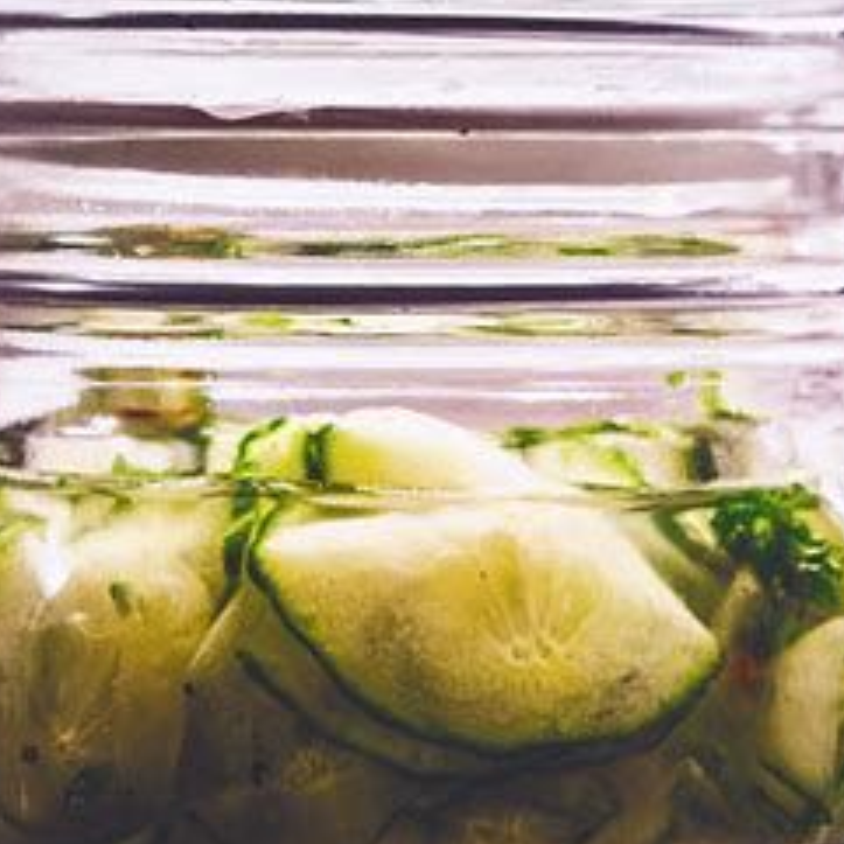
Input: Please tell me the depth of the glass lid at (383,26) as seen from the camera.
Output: ~55.5 centimetres.
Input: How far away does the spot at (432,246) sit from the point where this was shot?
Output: ~56.2 centimetres.
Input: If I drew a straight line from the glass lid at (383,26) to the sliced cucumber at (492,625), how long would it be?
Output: ~5.5 centimetres.
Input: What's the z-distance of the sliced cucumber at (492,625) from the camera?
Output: ~53.6 centimetres.
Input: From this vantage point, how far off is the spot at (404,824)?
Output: ~53.7 centimetres.
